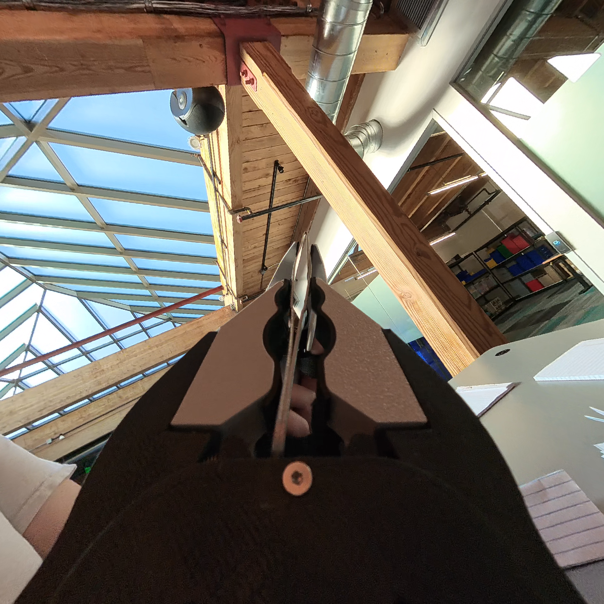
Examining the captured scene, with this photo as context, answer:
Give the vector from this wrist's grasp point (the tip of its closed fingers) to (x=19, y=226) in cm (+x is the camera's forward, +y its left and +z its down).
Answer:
(422.7, 487.9, -128.4)

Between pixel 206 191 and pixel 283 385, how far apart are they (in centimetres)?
434.2

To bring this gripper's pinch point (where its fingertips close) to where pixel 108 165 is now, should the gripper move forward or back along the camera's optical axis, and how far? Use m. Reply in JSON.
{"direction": "forward", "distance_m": 3.201}

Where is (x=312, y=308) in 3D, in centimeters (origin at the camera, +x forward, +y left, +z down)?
(13.0, -0.6, 0.3)

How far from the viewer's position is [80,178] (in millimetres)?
3551

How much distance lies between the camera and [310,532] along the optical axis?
43mm

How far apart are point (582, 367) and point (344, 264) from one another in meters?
3.91

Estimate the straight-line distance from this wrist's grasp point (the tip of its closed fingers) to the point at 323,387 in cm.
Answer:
8.9

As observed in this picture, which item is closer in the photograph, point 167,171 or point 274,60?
point 274,60

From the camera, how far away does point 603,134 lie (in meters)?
1.33

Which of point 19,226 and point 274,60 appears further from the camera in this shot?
point 19,226

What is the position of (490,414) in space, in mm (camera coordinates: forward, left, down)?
(403, -299, 179)

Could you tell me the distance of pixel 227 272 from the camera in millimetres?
4544

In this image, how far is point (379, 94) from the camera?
7.286 feet

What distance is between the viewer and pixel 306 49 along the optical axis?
1556mm

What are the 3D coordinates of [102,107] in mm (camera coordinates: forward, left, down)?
(2687, 2120, -2063)

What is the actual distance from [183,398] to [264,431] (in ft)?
0.08

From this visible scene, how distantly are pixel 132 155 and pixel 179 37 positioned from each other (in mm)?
2605

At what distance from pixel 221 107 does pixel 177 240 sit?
345.5cm

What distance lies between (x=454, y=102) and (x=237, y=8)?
1478mm

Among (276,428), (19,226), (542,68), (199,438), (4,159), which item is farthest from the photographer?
(19,226)

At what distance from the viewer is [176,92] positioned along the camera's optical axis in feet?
5.20

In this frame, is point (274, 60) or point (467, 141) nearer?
point (274, 60)

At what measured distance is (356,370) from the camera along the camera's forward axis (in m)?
0.08

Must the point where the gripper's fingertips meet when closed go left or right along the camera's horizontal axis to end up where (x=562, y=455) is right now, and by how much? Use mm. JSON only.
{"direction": "right", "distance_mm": 268}

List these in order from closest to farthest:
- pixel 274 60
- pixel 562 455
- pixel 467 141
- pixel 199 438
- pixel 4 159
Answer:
1. pixel 199 438
2. pixel 562 455
3. pixel 274 60
4. pixel 467 141
5. pixel 4 159

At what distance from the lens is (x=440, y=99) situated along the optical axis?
1.83 metres
